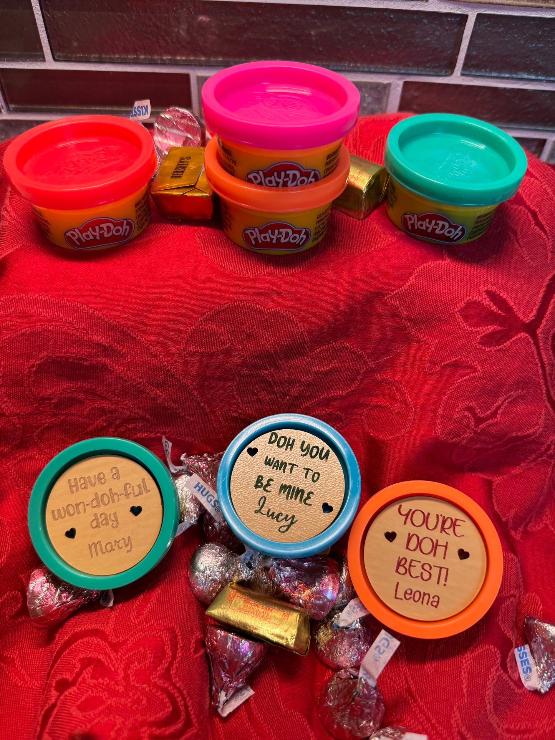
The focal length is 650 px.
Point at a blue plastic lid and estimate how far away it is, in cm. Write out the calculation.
Position in the image: (289, 483)
Edges: (250, 425), (328, 545)
Size in pixels = √((328 - 250)² + (545 - 425)²) = 143 px
Physical size ≈ 4.8 cm
Distance from the camera = focal length × physical size / size in pixels = 650 × 4.8 / 143 = 21.8 cm
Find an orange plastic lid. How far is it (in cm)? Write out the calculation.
Position in the image: (424, 558)
Edges: (376, 494), (474, 622)
Size in pixels = √((474 - 376)² + (622 - 494)²) = 161 px
Physical size ≈ 5.3 cm
Distance from the camera = focal length × physical size / size in pixels = 650 × 5.3 / 161 = 21.4 cm
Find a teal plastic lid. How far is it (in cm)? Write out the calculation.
Position in the image: (103, 512)
Edges: (51, 570), (154, 456)
Size in pixels = √((154 - 51)² + (570 - 456)²) = 154 px
Physical size ≈ 5.1 cm
Distance from the camera = focal length × physical size / size in pixels = 650 × 5.1 / 154 = 21.5 cm
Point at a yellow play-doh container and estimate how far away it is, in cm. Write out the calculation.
Position in the image: (274, 209)
Edges: (221, 204), (328, 212)
Size in pixels = √((328 - 221)² + (212 - 204)²) = 107 px
Physical size ≈ 3.5 cm
Distance from the camera = focal length × physical size / size in pixels = 650 × 3.5 / 107 = 21.3 cm
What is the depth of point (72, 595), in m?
0.210
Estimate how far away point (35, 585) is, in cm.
21.0
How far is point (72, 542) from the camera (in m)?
0.213
